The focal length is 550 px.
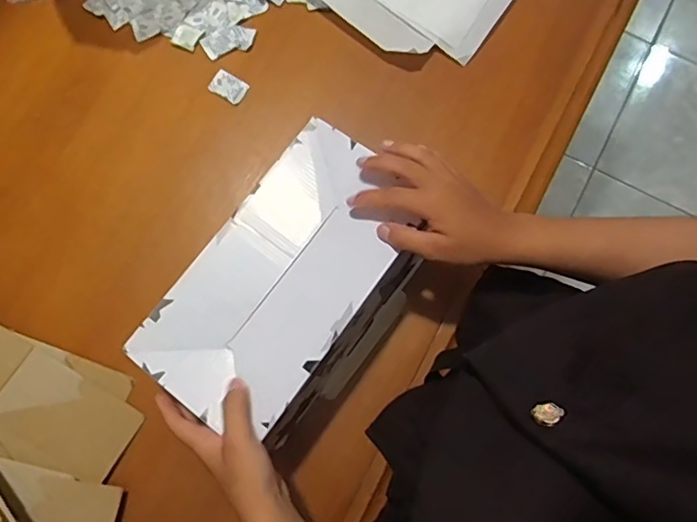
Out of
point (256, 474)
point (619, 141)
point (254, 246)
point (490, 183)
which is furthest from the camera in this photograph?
point (619, 141)

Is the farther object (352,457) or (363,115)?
(363,115)

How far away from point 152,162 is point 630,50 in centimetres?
129.0

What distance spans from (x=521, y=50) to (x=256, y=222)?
376 millimetres

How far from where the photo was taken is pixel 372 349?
578 millimetres

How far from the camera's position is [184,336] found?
0.483 m

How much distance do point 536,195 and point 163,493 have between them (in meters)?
0.510

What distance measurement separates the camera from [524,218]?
0.472m

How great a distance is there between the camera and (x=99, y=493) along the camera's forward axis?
534mm

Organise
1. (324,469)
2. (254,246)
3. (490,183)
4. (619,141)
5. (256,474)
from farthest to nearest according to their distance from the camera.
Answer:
(619,141) > (490,183) > (324,469) > (254,246) > (256,474)

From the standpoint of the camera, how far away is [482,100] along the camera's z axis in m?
0.627

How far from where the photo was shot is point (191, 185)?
623 mm

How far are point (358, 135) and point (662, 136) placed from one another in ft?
3.547

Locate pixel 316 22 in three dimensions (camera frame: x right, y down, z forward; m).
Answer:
(-0.037, -0.278, 0.635)

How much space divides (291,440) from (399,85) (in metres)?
0.408

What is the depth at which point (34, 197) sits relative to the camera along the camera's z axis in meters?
0.607

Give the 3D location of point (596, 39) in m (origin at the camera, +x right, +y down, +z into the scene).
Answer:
(0.285, -0.254, 0.628)

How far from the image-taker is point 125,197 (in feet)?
2.030

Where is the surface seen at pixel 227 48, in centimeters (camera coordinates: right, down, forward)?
(-14.2, -24.9, 64.0)

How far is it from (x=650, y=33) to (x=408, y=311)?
1278 mm

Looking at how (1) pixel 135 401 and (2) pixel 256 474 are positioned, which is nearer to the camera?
(2) pixel 256 474

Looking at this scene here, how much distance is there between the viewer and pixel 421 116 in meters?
0.622
